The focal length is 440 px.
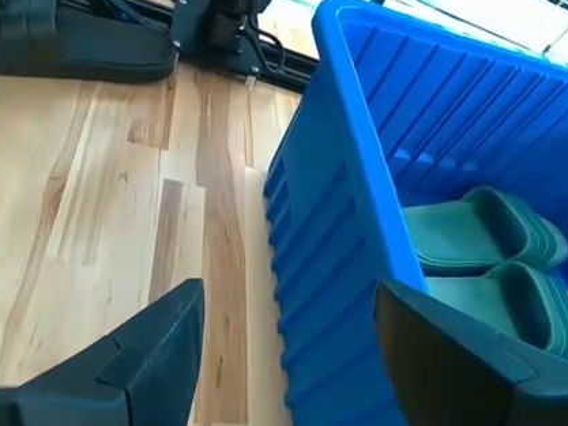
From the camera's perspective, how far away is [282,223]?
1.426ft

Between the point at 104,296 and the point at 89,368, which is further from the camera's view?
the point at 104,296

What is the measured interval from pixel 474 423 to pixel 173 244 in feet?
1.211

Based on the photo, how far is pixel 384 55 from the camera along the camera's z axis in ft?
1.404

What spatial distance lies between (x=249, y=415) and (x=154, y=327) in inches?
12.05

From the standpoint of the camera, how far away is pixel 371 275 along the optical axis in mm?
274

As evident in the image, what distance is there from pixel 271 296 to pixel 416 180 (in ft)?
0.866

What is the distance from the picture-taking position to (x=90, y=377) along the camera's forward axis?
5.8 centimetres

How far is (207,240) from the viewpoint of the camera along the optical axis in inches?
17.00

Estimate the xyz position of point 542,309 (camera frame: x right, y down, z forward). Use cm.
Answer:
(28.4, 10.7, 50.2)

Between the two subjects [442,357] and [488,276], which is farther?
[488,276]

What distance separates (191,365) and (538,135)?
562 millimetres

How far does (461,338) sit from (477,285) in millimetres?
496

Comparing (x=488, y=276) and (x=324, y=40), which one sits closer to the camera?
(x=324, y=40)

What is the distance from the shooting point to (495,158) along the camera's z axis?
1.844 ft

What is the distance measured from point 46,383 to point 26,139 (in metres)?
0.423

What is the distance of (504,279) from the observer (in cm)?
54.1

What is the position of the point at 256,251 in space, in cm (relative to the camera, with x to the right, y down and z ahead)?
(-2.8, 3.9, 45.0)

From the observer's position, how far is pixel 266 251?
0.455 metres

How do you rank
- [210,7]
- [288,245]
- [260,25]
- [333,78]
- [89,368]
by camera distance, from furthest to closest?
1. [260,25]
2. [210,7]
3. [288,245]
4. [333,78]
5. [89,368]

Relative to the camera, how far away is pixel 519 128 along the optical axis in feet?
1.726

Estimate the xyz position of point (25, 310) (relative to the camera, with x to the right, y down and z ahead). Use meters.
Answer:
(-0.195, 0.074, 0.319)

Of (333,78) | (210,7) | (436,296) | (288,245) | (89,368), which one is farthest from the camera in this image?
(210,7)
